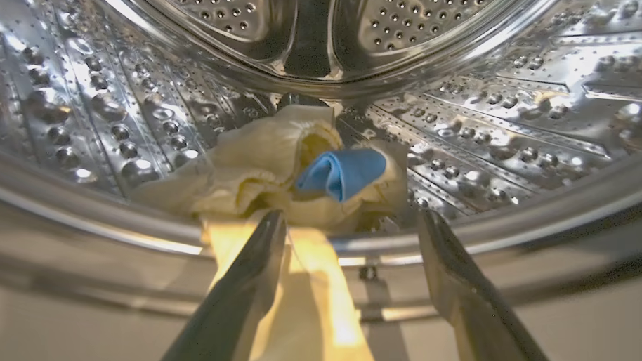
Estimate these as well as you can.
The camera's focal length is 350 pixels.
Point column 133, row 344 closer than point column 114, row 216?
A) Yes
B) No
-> A)
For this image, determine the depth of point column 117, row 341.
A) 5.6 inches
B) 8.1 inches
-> A)
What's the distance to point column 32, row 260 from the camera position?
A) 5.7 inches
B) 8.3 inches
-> A)
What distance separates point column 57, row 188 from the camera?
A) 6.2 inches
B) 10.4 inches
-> A)
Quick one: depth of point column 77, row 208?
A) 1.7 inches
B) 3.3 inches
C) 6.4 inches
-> C)
